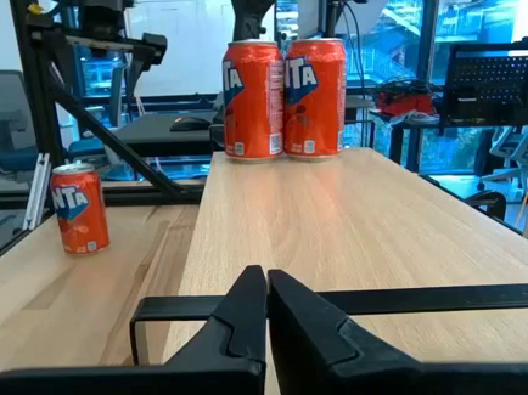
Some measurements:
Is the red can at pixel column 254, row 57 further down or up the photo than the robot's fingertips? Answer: up
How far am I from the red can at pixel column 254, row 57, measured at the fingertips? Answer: 32.9 centimeters
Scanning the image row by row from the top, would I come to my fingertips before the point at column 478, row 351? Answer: yes
